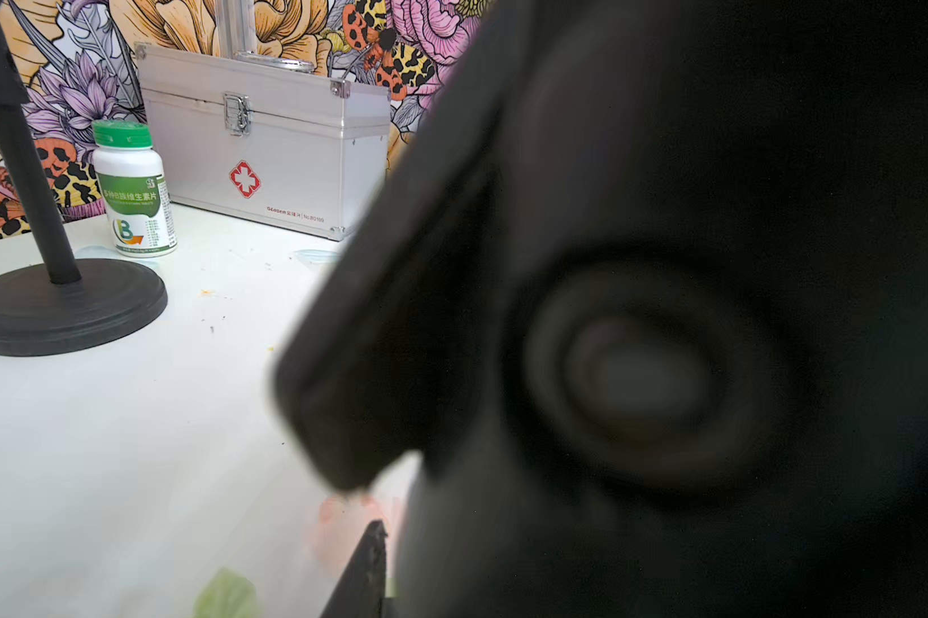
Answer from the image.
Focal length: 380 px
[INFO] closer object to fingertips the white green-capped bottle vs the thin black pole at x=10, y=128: thin black pole
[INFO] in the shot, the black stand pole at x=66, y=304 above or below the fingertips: above
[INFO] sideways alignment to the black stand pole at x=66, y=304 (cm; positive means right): -25.1
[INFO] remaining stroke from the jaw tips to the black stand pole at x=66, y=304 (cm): 17.6
